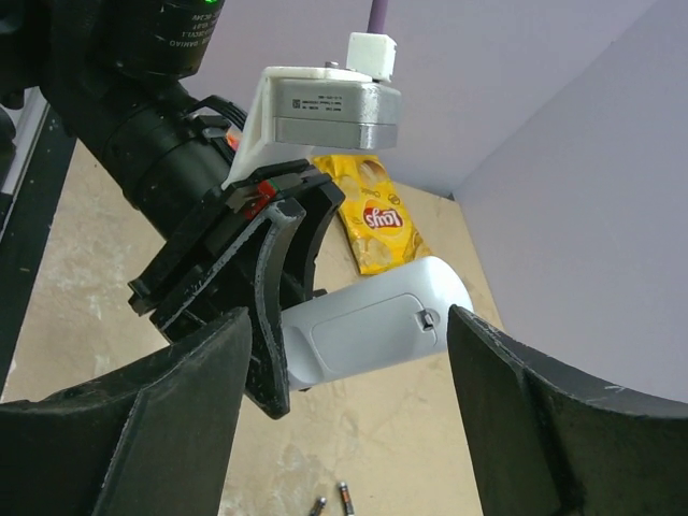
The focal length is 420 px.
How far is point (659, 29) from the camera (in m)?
0.639
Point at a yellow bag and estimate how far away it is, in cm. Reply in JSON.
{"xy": [385, 241], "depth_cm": 68.9}
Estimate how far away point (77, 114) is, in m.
0.198
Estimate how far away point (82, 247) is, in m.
0.459
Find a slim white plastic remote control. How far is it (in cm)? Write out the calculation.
Position in the image: (383, 321)
Endpoints: (286, 354), (467, 293)
Apparent size = √((467 − 286)² + (354 − 293)²) = 191 px
True size ≈ 9.6 cm
Depth = focal length × true size / apparent size = 420 × 9.6 / 191 = 21.1 cm
